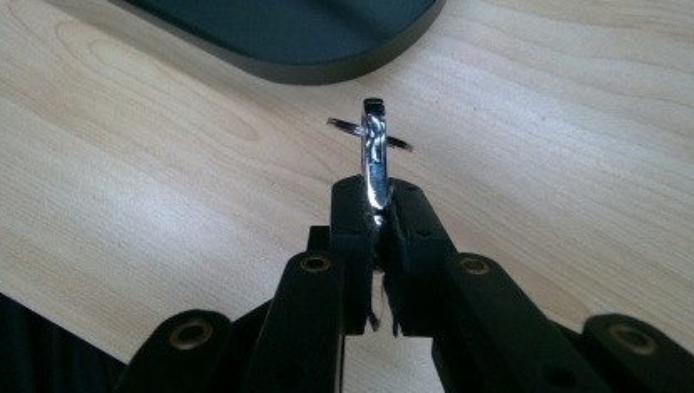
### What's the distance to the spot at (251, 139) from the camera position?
Roughly 18.4 cm from the viewpoint.

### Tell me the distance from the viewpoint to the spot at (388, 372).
Maybe 18.0 cm.

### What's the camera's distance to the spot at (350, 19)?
Close to 18.0 cm.

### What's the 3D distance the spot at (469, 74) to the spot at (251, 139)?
Roughly 11.3 cm in a straight line.

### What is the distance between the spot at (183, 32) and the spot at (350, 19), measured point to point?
Close to 8.0 cm.

